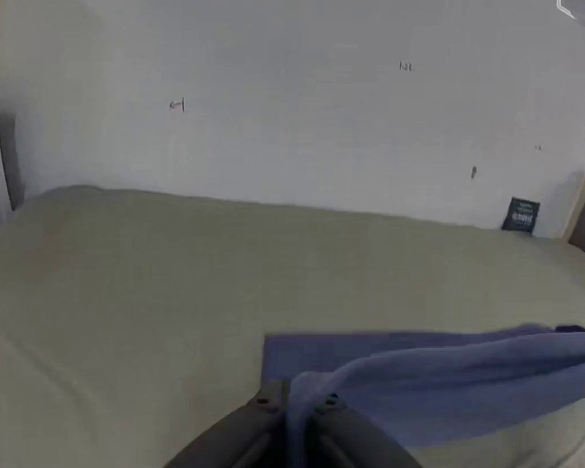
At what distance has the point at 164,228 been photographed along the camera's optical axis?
72.8 cm

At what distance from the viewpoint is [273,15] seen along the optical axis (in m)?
0.76

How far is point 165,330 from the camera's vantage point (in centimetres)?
44.6

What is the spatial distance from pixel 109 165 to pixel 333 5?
828 millimetres

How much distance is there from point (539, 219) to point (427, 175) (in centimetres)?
60.9

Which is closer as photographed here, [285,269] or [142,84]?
[285,269]

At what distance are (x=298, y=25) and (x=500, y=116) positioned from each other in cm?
71.8

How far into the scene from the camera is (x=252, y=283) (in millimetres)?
581

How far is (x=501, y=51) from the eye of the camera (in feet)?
2.64

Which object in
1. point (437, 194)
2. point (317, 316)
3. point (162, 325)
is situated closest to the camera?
point (162, 325)

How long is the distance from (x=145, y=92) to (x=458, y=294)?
982 millimetres

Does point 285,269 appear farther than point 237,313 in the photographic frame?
Yes

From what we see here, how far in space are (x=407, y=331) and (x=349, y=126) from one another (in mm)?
635

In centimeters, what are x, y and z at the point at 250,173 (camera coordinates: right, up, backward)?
(-12.9, 18.6, -96.9)

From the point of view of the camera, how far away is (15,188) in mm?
918

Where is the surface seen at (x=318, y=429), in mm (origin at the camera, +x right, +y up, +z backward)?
(7, -54, -79)

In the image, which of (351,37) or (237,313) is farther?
(351,37)

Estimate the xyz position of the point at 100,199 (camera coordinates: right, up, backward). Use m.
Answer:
(-0.553, 0.104, -0.829)

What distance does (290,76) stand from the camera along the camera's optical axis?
84.6 centimetres

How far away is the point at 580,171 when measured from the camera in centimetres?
100.3

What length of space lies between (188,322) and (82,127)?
0.80 m

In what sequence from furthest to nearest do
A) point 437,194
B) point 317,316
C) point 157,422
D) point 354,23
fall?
1. point 437,194
2. point 354,23
3. point 317,316
4. point 157,422

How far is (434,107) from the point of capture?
2.941 feet
